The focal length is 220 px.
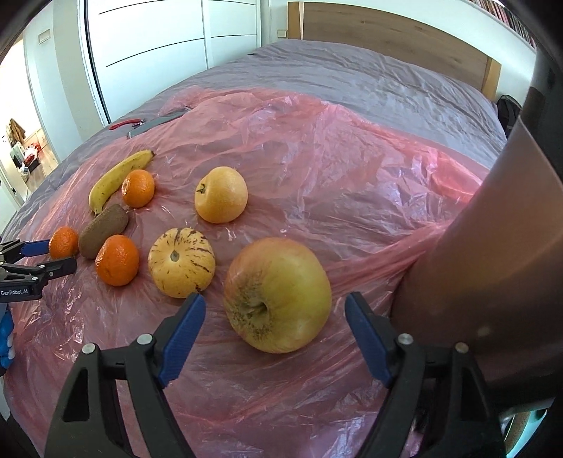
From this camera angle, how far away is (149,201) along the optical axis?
0.709ft

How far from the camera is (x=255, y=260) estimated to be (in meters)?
0.120

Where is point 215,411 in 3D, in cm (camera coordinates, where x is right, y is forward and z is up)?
(-3.5, 9.3, -10.3)

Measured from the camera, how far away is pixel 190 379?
4.27 inches

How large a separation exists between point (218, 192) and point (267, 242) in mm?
75

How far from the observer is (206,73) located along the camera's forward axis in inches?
25.37

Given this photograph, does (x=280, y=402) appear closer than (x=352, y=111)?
Yes

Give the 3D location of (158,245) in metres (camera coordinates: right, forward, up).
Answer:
(-0.086, 0.146, -0.006)

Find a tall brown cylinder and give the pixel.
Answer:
(493, 264)

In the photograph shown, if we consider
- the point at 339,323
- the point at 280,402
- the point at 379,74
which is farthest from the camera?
the point at 379,74

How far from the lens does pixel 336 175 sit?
0.671 feet

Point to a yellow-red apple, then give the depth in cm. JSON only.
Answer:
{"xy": [278, 292], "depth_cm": 11.1}

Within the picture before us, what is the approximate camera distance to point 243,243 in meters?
0.173

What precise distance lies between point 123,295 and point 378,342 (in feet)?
0.612

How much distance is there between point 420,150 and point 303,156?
0.160m

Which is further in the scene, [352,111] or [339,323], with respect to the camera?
[352,111]

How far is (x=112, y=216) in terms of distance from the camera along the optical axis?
18.3 cm

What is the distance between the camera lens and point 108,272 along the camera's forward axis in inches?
5.58

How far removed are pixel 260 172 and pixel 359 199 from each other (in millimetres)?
100
